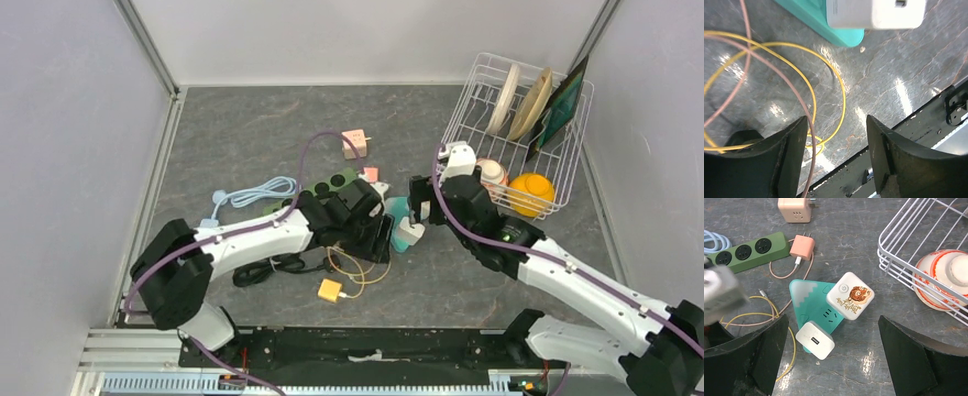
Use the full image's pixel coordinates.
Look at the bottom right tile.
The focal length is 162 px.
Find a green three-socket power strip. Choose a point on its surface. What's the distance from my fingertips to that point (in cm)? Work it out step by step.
Where the fingertips would meet: at (833, 319), depth ≈ 14.9 cm
Green three-socket power strip: at (749, 251), depth ≈ 33.6 cm
Ahead = object depth - fingertip depth = 33.6 - 14.9 = 18.7 cm
Right of the fingertips ≈ -17.8 cm
Down from the fingertips ≈ -11.6 cm
Straight-line distance = √(ahead² + right² + down²) = √(18.7² + (-17.8)² + (-11.6)²) = 28.3 cm
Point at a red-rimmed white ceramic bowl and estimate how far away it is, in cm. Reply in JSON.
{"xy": [945, 278], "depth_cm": 25.0}
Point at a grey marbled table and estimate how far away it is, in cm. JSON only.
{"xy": [869, 222], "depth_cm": 36.4}
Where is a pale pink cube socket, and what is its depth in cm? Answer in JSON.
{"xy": [794, 208], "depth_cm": 33.0}
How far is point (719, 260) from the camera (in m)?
0.338
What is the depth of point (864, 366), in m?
0.297
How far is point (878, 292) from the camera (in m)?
0.326
